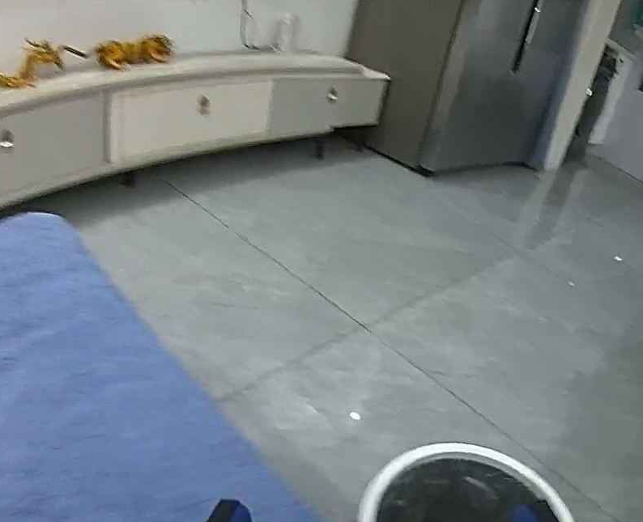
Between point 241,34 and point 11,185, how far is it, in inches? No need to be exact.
Somewhere around 41 inches.
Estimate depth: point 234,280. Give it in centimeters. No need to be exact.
The camera is 124 centimeters from point 234,280.
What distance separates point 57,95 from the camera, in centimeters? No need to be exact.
That's 120 centimeters.
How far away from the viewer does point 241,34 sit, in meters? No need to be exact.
About 1.83 meters.
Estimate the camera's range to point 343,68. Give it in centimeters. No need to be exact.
Maybe 193 centimeters.
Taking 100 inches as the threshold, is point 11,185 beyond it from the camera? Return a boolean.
False
